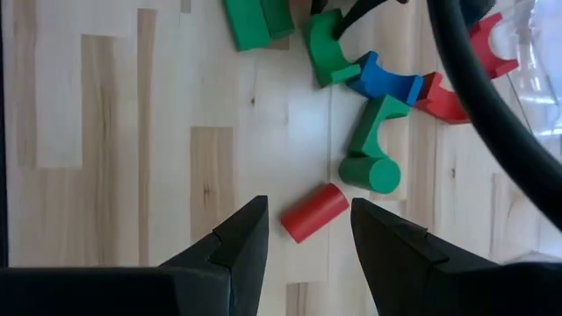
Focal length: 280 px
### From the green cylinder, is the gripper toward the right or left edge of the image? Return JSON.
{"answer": "left"}

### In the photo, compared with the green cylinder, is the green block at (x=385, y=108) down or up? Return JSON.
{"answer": "up"}

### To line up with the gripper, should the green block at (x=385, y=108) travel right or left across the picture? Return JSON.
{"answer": "left"}

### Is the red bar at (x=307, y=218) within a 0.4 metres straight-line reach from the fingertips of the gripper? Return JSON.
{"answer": true}

